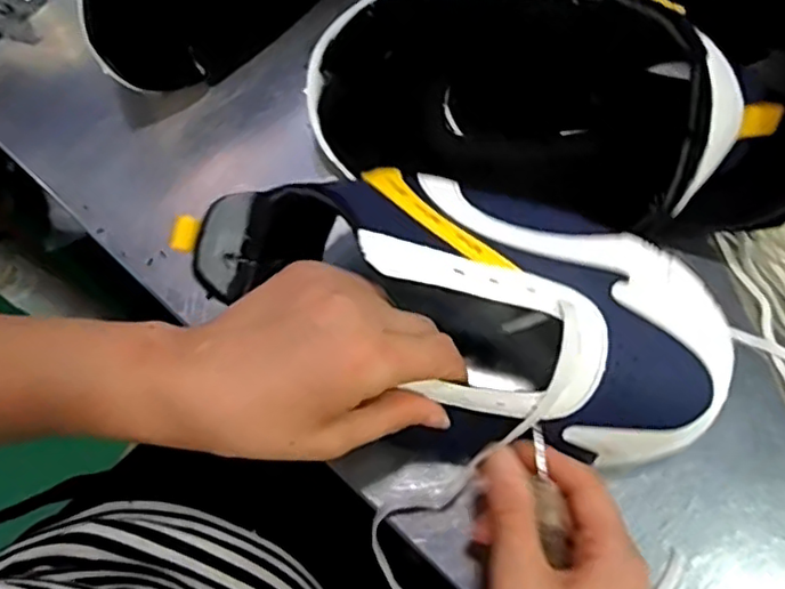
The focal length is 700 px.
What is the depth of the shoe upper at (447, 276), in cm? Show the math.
Endpoints: (191, 251), (728, 395)
Actual span: about 27.0 cm
Apparent span = sqrt((728 - 191)^2 + (395 - 251)^2) = 556 px
Depth = focal length * actual span / apparent span = 700 * 27.0 / 556 = 34.0 cm
